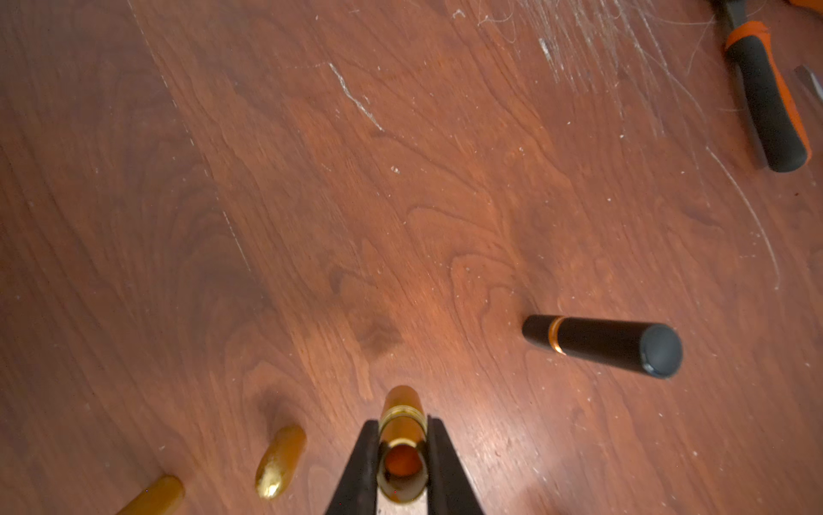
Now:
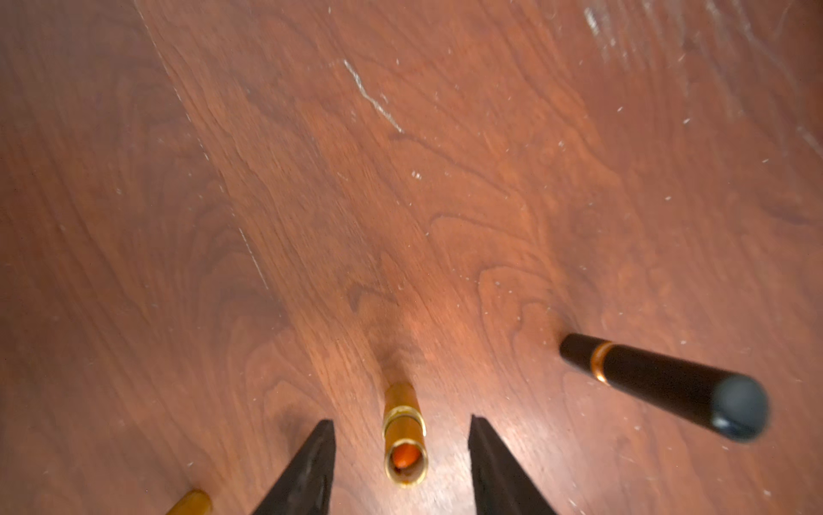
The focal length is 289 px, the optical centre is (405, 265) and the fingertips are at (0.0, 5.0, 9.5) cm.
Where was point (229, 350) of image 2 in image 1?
[208, 330]
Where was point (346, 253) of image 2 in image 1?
[329, 239]
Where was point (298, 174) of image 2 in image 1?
[283, 163]
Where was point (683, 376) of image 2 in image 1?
[617, 333]
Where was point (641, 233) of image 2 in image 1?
[588, 228]
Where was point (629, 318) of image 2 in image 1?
[580, 301]
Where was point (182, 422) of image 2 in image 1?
[155, 404]
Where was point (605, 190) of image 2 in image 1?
[558, 190]
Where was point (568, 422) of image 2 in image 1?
[531, 396]
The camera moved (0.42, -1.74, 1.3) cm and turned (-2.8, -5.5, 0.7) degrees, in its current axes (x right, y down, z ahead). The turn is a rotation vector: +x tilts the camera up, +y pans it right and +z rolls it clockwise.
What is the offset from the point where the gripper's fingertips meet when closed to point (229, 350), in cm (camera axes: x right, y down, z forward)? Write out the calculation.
Match in image 1: (208, 330)
Lens distortion: small
With the camera's turn undone = (208, 330) rotated by (2.8, 5.5, -0.7) degrees = (249, 314)
Disparity in y = 314 - 350 = -36 px
Pixels from centre = 314 - 265 = 49 px
Depth = (focal length · move down - pixels from centre · move ahead) / disparity = (289 · (-1.74) - 49 · 1.3) / (-36) = (-502.86 - 63.7) / (-36) = -566.56 / (-36) = 15.7 cm
Right of the camera ≈ -9.5 cm
Down from the camera ≈ 4.3 cm
From the fingertips = (right, down, depth) - fingertips = (-9.5, 4.3, 15.7) - (0.0, 5.0, 9.5) = (-9.5, -0.7, 6.2) cm
Would the fingertips close on that exact spot? no
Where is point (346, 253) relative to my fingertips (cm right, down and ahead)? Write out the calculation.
Match in image 1: (329, 239)
Lens distortion: small
With the camera's turn undone = (329, 239) rotated by (2.8, 5.5, -0.7) degrees = (357, 226)
Disparity in y = 226 - 253 = -27 px
Pixels from centre = 226 - 265 = -39 px
Depth = (focal length · move down - pixels from centre · move ahead) / disparity = (289 · (-1.74) - (-39) · 1.3) / (-27) = (-502.86 - (-50.7)) / (-27) = -452.16 / (-27) = 16.7 cm
Right of the camera = (x - centre x) · depth / focal length = (346 - 405) · 16.7 / 289 = -3.4 cm
Down from the camera = (y - centre y) · depth / focal length = (253 - 265) · 16.7 / 289 = -0.7 cm
From the fingertips = (right, down, depth) - fingertips = (-3.4, -0.7, 16.7) - (0.0, 5.0, 9.5) = (-3.4, -5.7, 7.2) cm
Would the fingertips close on that exact spot? no
